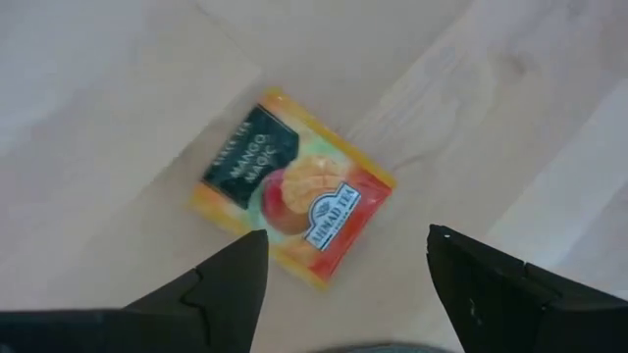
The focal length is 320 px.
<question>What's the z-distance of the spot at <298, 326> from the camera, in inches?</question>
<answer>6.1</answer>
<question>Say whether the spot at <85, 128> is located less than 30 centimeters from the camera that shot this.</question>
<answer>yes</answer>
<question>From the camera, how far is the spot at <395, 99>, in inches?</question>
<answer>6.3</answer>
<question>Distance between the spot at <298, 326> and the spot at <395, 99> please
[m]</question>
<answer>0.122</answer>
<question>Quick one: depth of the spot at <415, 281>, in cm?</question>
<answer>16.7</answer>
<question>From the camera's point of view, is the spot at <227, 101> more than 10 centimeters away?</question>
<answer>yes</answer>
